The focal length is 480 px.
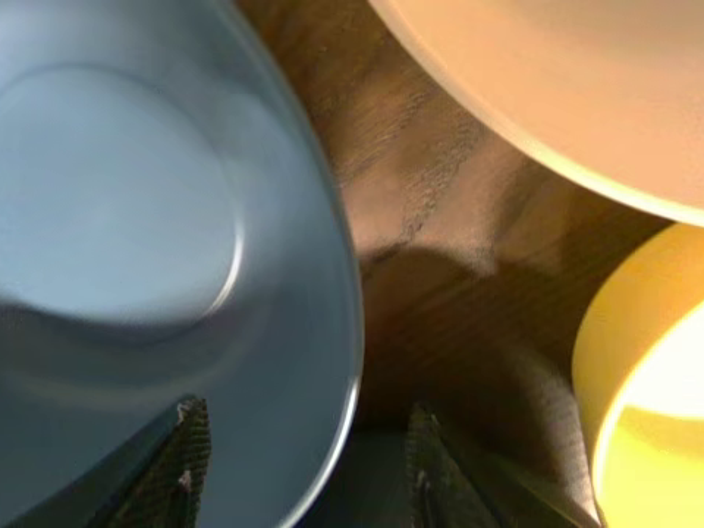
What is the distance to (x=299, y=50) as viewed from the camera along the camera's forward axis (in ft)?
0.408

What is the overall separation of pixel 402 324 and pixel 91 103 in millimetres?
115

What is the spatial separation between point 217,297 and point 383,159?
68 mm

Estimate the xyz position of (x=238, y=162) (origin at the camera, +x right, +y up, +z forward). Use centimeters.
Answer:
(-3.3, 2.9, 13.3)

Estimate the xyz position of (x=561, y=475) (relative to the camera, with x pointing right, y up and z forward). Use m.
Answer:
(0.074, -0.076, 0.178)

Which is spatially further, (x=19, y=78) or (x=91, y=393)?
(x=91, y=393)

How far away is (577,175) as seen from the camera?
0.229ft

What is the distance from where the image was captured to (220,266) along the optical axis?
0.148 metres

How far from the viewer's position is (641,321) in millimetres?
112

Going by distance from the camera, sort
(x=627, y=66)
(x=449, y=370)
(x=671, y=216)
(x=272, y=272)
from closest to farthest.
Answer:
(x=671, y=216)
(x=627, y=66)
(x=272, y=272)
(x=449, y=370)

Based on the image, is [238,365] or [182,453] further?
[238,365]

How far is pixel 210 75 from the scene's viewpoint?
0.121 m

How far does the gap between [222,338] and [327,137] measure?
0.237 ft

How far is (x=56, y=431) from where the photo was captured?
149 mm

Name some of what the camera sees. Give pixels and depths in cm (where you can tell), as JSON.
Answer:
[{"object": "cream bowl", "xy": [600, 88]}, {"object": "yellow bowl", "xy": [687, 396], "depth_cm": 16.0}]

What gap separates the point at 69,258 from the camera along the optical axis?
149mm

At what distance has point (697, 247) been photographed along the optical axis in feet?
0.374

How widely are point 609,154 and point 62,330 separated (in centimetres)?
16.9
